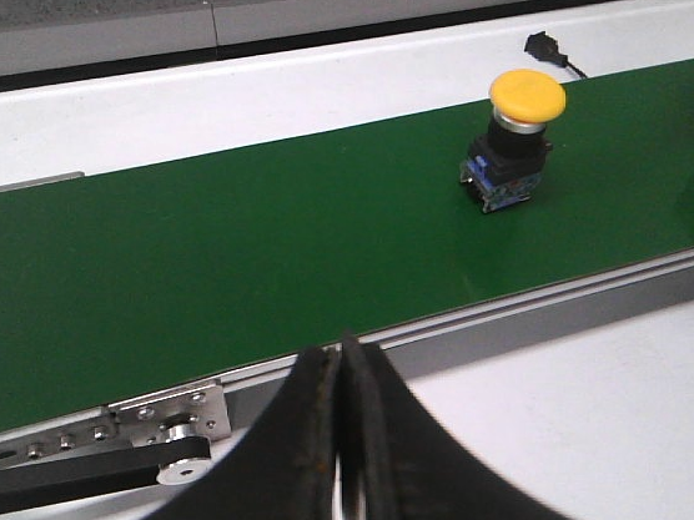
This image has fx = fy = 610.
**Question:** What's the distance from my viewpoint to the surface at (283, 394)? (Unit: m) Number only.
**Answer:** 0.097

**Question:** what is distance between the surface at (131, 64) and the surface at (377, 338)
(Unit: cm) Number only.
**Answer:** 36.4

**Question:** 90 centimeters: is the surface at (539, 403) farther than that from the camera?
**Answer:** No

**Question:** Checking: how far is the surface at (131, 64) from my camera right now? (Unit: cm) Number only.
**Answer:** 53.0

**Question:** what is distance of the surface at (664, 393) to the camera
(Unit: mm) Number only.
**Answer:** 373

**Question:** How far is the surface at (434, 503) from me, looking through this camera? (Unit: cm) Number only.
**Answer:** 6.7

